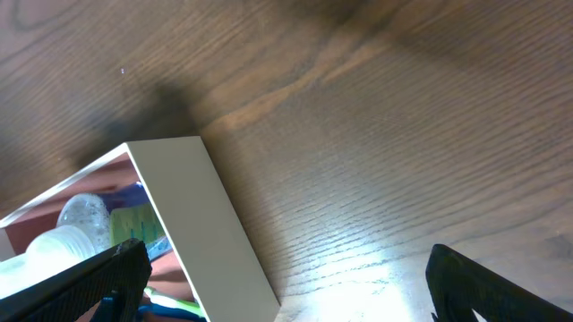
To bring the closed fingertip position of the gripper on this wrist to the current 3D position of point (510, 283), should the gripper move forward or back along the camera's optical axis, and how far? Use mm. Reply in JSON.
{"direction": "back", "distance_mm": 27}

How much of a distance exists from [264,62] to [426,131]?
0.148 m

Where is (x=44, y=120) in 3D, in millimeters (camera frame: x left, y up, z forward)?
(294, 48, 352)

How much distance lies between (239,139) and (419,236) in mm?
179

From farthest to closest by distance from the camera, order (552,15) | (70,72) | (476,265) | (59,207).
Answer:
(70,72) > (59,207) > (552,15) > (476,265)

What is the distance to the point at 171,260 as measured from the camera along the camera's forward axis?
12.48 inches

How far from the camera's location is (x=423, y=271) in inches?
9.45

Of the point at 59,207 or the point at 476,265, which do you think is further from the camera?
the point at 59,207

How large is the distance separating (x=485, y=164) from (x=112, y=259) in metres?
0.244

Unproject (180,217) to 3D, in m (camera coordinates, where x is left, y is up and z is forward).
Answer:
(0.077, -0.043, 0.216)

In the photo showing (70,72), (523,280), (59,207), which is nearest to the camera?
(523,280)

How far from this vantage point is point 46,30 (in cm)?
33.5

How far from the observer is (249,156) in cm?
27.5

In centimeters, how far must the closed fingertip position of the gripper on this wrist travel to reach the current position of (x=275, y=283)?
20.7

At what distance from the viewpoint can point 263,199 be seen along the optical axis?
27.6cm

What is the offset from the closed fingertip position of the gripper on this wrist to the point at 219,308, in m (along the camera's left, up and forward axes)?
(0.047, -0.074, 0.117)

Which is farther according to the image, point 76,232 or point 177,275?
point 177,275

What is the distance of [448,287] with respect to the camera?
0.083 m

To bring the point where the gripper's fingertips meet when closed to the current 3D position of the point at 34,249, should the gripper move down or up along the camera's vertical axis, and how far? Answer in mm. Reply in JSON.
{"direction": "down", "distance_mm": 22}

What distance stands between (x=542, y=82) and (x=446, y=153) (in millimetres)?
77

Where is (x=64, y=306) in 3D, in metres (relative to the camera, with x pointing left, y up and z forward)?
(0.047, -0.032, 0.062)

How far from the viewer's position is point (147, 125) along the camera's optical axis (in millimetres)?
306

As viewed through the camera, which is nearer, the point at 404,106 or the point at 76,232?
the point at 76,232

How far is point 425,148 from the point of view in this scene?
228 millimetres

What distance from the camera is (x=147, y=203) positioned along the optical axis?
247 millimetres

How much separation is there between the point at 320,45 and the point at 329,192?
0.126 m

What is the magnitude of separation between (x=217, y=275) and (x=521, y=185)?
0.779 feet
